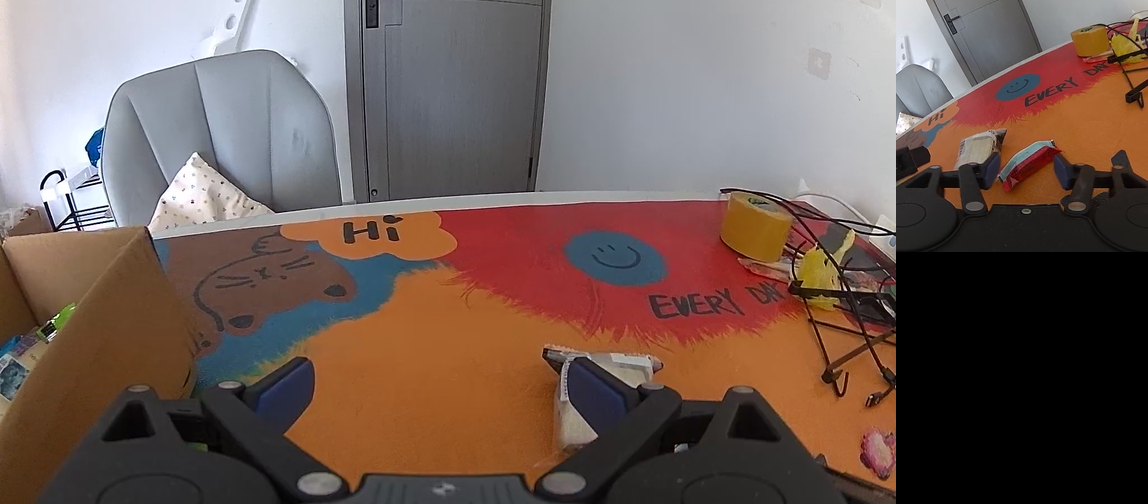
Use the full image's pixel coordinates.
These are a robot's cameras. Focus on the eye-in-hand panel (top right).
Query: Looking at the picture, what's the actual width of the red snack bar @ 1029,164? [cm]
Result: ~2.6 cm
Query: What is the length of the red snack bar @ 1029,164 at its widest or tallest, whichever is longer? [cm]
Result: ~6.7 cm
